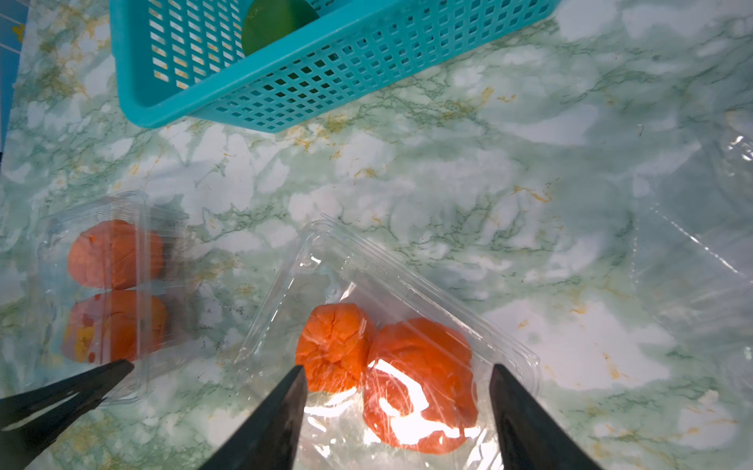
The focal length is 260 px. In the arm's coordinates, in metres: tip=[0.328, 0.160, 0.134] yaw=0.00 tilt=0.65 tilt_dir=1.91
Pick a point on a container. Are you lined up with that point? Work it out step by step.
Container: pixel (335, 268)
Spot straight below the gripper: (420, 333)
Offset right in the picture ≈ -0.085 m
Offset up in the picture ≈ 0.038 m
Picture right, in the arm's axes = (cos(yaw), sin(yaw)) = (cos(0.00), sin(0.00)) = (1.000, 0.000)
Picture up, in the arm's axes = (-sin(yaw), cos(yaw)) = (0.000, 1.000)
Move = offset right * picture right + offset up * picture up = -0.085 * (1.000, 0.000) + 0.038 * (0.000, 1.000) = (-0.085, 0.038) m
Target = tip + move = (0.328, 0.160) + (-0.085, 0.038) = (0.243, 0.198) m
Length of the move = sqrt((-0.085)^2 + 0.038^2) = 0.093 m
Lined up (within 0.02 m)? 0.093 >= 0.02, so no
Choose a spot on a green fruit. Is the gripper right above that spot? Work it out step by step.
Green fruit: pixel (275, 18)
Spot straight below the gripper: (420, 333)
Offset right in the picture ≈ -0.110 m
Offset up in the picture ≈ 0.219 m
Picture right, in the arm's axes = (cos(yaw), sin(yaw)) = (cos(0.00), sin(0.00)) = (1.000, 0.000)
Picture up, in the arm's axes = (-sin(yaw), cos(yaw)) = (0.000, 1.000)
Move = offset right * picture right + offset up * picture up = -0.110 * (1.000, 0.000) + 0.219 * (0.000, 1.000) = (-0.110, 0.219) m
Target = tip + move = (0.328, 0.160) + (-0.110, 0.219) = (0.218, 0.379) m
Length of the move = sqrt((-0.110)^2 + 0.219^2) = 0.245 m
Lined up (within 0.02 m)? 0.245 >= 0.02, so no
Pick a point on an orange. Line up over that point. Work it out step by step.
Orange: pixel (338, 333)
Spot straight below the gripper: (420, 333)
Offset right in the picture ≈ -0.060 m
Offset up in the picture ≈ -0.006 m
Picture right, in the arm's axes = (cos(yaw), sin(yaw)) = (cos(0.00), sin(0.00)) = (1.000, 0.000)
Picture up, in the arm's axes = (-sin(yaw), cos(yaw)) = (0.000, 1.000)
Move = offset right * picture right + offset up * picture up = -0.060 * (1.000, 0.000) + (-0.006) * (0.000, 1.000) = (-0.060, -0.006) m
Target = tip + move = (0.328, 0.160) + (-0.060, -0.006) = (0.268, 0.154) m
Length of the move = sqrt((-0.060)^2 + (-0.006)^2) = 0.060 m
Lined up already (within 0.02 m)? 0.060 >= 0.02, so no
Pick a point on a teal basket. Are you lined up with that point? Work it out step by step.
Teal basket: pixel (186, 72)
Spot straight below the gripper: (420, 333)
Offset right in the picture ≈ -0.189 m
Offset up in the picture ≈ 0.185 m
Picture right, in the arm's axes = (cos(yaw), sin(yaw)) = (cos(0.00), sin(0.00)) = (1.000, 0.000)
Picture up, in the arm's axes = (-sin(yaw), cos(yaw)) = (0.000, 1.000)
Move = offset right * picture right + offset up * picture up = -0.189 * (1.000, 0.000) + 0.185 * (0.000, 1.000) = (-0.189, 0.185) m
Target = tip + move = (0.328, 0.160) + (-0.189, 0.185) = (0.139, 0.345) m
Length of the move = sqrt((-0.189)^2 + 0.185^2) = 0.264 m
Lined up (within 0.02 m)? 0.264 >= 0.02, so no
